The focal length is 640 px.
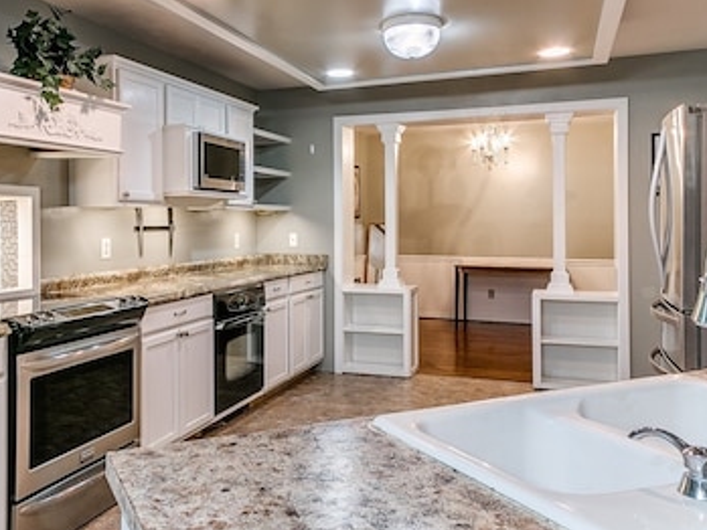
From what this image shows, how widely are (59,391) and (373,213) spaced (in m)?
6.19

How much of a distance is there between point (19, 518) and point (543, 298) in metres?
3.84

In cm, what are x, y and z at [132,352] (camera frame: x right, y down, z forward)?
(-103, 40, 297)

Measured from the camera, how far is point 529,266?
7412 mm

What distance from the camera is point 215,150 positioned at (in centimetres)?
391

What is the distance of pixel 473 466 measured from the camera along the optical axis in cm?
105

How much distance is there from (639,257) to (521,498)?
4.27 m

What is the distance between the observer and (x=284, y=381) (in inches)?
189

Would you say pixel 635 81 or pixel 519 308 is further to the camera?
pixel 519 308

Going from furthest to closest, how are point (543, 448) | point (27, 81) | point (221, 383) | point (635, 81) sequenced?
point (635, 81) > point (221, 383) > point (27, 81) > point (543, 448)

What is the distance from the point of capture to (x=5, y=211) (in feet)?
9.94

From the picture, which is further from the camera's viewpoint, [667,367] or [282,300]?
[282,300]

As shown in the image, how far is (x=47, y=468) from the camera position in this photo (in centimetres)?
252

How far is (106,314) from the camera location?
2720mm

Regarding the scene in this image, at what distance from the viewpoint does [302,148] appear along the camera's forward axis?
5481 millimetres

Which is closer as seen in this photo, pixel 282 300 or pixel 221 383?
pixel 221 383

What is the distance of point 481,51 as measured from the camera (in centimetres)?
394

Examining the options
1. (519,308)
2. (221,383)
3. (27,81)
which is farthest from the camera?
(519,308)

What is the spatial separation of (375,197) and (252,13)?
5.47 meters

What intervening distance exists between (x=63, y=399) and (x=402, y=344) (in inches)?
130

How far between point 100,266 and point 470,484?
3127 millimetres

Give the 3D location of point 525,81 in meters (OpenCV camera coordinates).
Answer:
(1.31, -1.41, 4.91)

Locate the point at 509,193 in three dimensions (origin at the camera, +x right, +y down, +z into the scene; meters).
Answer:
(1.95, -0.93, 8.21)
